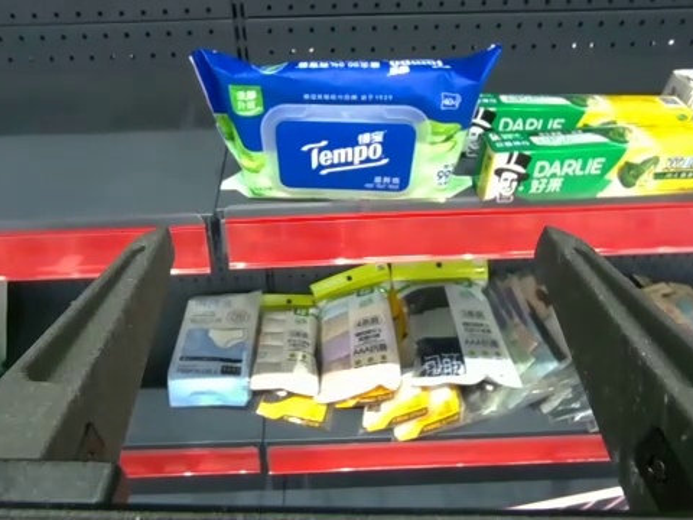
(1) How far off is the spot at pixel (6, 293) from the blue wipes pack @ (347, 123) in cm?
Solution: About 69.9 centimeters.
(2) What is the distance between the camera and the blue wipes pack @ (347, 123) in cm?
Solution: About 31.6 centimeters.
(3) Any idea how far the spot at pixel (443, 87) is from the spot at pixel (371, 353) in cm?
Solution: About 46.1 centimeters.
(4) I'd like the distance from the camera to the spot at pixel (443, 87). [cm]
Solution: About 30.8 centimeters.
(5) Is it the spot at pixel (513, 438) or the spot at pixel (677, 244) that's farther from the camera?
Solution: The spot at pixel (513, 438).
